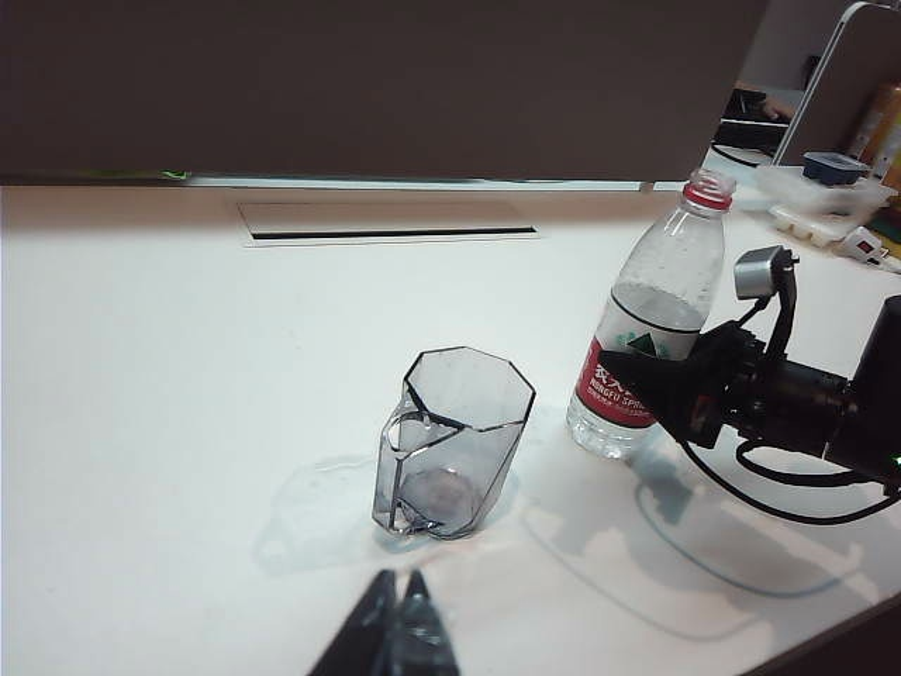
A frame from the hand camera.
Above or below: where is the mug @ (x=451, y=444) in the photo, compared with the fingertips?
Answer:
above
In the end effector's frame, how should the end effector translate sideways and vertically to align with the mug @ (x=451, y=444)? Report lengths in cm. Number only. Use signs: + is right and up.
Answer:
0.1, -14.3
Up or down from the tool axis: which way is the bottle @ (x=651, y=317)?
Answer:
down
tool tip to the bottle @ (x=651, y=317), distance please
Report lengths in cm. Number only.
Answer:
36.7
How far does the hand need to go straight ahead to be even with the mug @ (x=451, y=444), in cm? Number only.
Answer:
21.6
